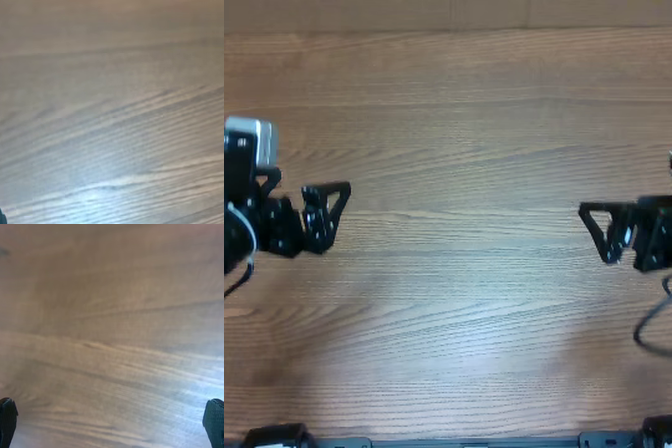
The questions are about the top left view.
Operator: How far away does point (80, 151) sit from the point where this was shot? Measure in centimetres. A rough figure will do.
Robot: 45 centimetres.
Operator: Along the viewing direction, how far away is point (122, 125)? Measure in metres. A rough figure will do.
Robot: 0.48 metres.
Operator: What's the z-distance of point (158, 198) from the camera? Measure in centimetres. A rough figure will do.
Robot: 44 centimetres.
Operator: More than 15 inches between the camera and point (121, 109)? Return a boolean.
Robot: True
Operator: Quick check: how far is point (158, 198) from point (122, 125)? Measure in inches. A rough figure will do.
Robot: 4 inches.
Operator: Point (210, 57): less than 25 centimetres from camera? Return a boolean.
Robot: False
